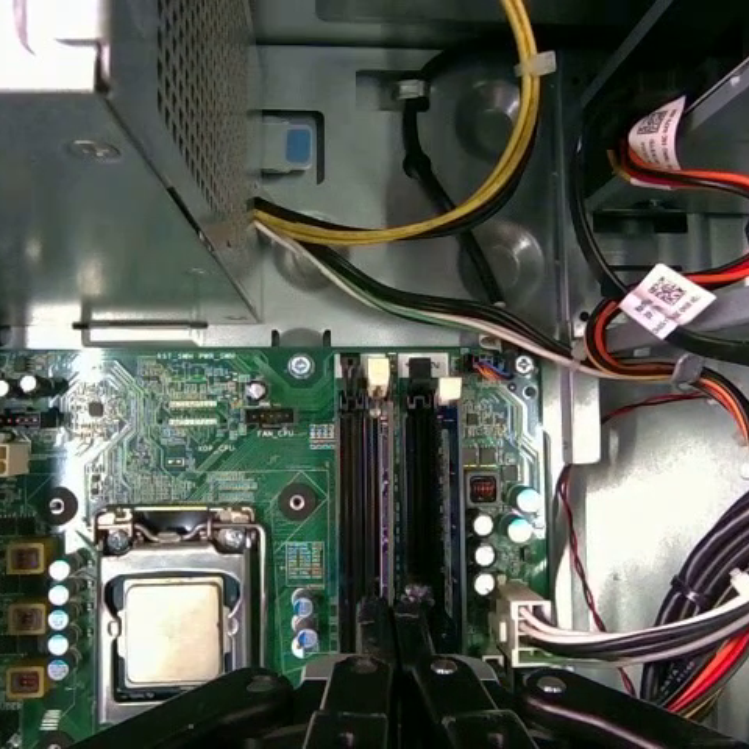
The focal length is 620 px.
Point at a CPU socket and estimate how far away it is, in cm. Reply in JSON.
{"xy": [180, 617], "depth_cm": 18.9}
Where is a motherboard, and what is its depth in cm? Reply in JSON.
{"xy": [97, 531], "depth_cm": 19.1}
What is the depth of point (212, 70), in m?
0.119
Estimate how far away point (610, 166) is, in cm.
18.1
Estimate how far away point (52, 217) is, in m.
0.097
